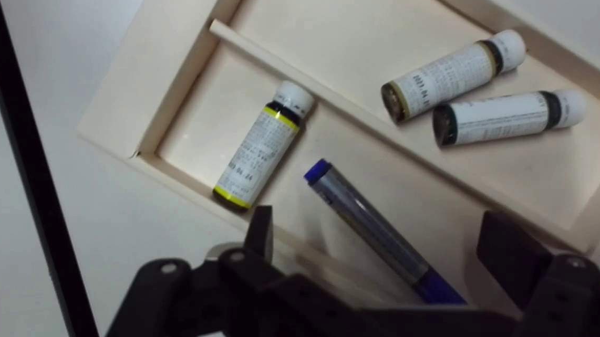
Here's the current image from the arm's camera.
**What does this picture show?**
It shows a robot gripper above a light-coloured divided tray containing a marker and three small labelled bottles.

**Is the spot at pixel 572,164 nearer the camera than the spot at pixel 493,269 is?**
no

**How far do you reckon the small bottle at pixel 261,147 is from the spot at pixel 52,105? No need to be exact.**
5 inches

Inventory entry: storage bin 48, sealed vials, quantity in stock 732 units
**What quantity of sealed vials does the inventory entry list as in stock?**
732 units

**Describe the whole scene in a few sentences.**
A pale, divided tray sits on a light surface and holds three small dark bottles with white caps and printed labels, along with a blue-capped marker. One bottle shares a compartment with the marker, while the other two lie together on the far side of the divider. The dark fingers of a gripper reach in from the bottom of the view.

